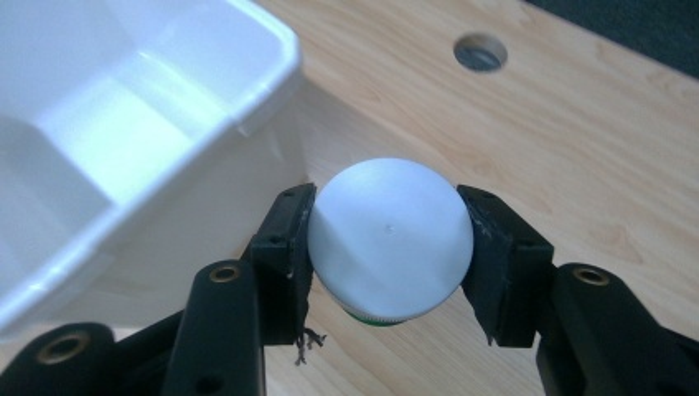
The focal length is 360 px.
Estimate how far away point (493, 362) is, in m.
0.229
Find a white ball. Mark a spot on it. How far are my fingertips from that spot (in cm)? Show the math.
Where the fingertips would meet: pixel (377, 218), depth ≈ 11.2 cm
White ball: pixel (389, 226), depth ≈ 8.8 cm
Forward = object depth - fingertip depth = 8.8 - 11.2 = -2.4 cm
Right of the fingertips ≈ 0.1 cm
Down from the fingertips ≈ 0.1 cm
Straight-line distance = sqrt(forward^2 + right^2 + down^2) = sqrt((-2.4)^2 + 0.1^2 + 0.1^2) = 2.4 cm
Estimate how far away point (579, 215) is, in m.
0.267
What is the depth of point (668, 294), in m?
0.244
